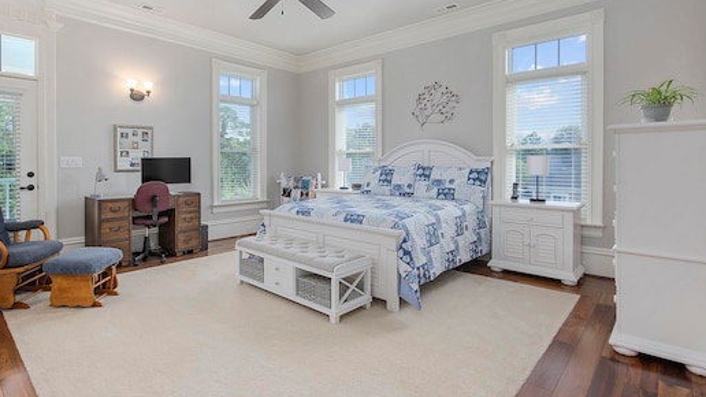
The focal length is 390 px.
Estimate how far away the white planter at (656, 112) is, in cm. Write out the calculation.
Opposite edges: (640, 109), (672, 109)
Actual size ≈ 19.9 cm
Size in the image = 672 − 640 = 32 px
Distance from the camera = focal length × actual size ÷ size in the image = 390 × 19.9 ÷ 32 = 242.5 cm
